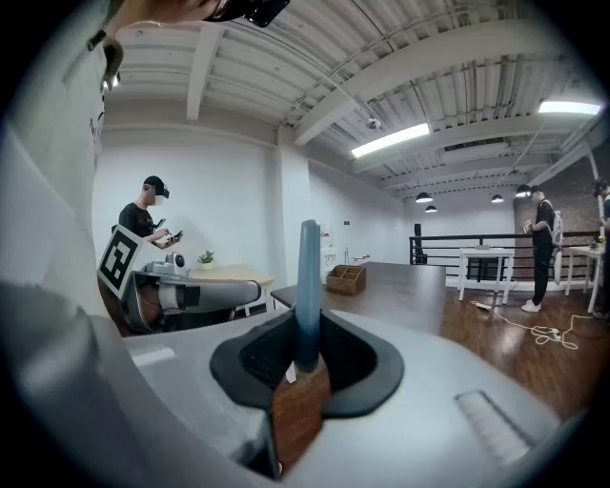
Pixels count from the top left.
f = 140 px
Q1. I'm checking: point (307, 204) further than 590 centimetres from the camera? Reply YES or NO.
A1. NO

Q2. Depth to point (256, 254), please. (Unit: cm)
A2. 207.3 centimetres or so.

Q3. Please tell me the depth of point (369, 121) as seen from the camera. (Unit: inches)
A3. 56.4 inches from the camera.

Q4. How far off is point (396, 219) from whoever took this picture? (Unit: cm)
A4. 546.7 centimetres.

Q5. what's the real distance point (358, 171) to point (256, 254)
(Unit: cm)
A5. Estimated: 317.4 centimetres.

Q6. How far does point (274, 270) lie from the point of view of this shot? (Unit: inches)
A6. That's 88.5 inches.

